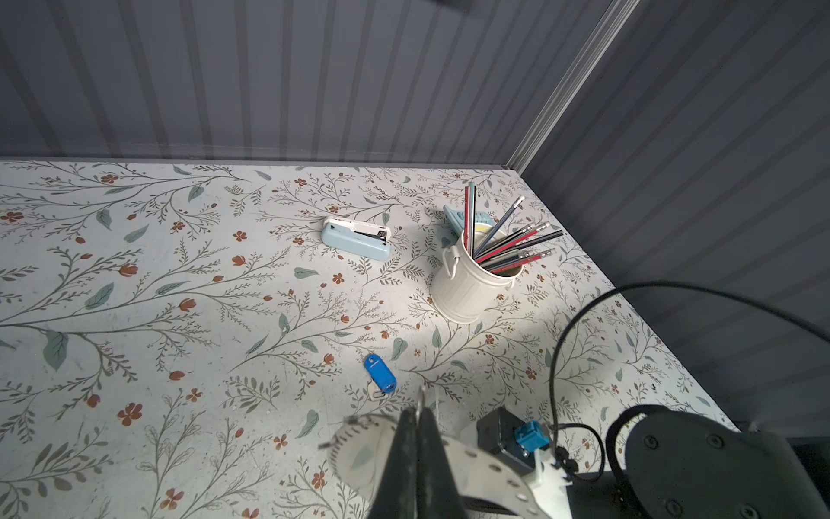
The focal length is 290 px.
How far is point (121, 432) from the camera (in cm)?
24.8
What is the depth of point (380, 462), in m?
0.10
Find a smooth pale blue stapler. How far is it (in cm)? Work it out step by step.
Pixel: (361, 238)
Opposite edges: (322, 229), (390, 245)
Size in pixels = sqrt((390 - 322)^2 + (245 - 229)^2) = 70 px
Physical size: about 10.2 cm
Depth = focal length * physical size / size in pixels = 290 * 10.2 / 70 = 42.3 cm
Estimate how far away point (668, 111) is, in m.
0.59
